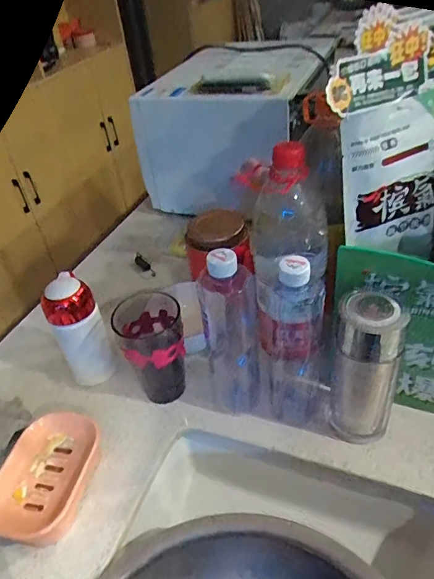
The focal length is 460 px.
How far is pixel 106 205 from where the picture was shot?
2.23m

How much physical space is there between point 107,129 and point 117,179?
0.754ft

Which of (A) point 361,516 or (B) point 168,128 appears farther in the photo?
(B) point 168,128

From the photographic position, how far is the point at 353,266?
0.49 metres

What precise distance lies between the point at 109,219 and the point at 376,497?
6.478 ft

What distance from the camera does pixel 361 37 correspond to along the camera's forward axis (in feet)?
1.58

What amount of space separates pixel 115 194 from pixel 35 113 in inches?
19.58

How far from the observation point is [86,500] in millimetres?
532

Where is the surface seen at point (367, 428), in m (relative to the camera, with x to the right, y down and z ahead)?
(0.175, 0.161, 0.528)

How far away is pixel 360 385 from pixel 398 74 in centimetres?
31.5

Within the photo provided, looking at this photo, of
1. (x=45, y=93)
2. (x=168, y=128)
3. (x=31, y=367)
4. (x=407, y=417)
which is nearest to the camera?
(x=407, y=417)

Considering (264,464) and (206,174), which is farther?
(206,174)

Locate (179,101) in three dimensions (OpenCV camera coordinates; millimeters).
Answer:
(-67, -336, 812)

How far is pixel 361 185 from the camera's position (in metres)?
0.45

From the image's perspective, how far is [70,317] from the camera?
59.6 centimetres

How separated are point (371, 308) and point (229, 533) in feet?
0.93

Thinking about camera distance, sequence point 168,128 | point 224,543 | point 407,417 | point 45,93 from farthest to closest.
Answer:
point 45,93 → point 168,128 → point 407,417 → point 224,543

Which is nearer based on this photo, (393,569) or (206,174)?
(393,569)

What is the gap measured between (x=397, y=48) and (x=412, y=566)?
56.9 cm

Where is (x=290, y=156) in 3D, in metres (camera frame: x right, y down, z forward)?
(0.074, -0.133, 0.458)

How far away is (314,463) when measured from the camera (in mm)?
539

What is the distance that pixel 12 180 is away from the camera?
1730 mm

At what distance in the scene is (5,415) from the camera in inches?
24.37
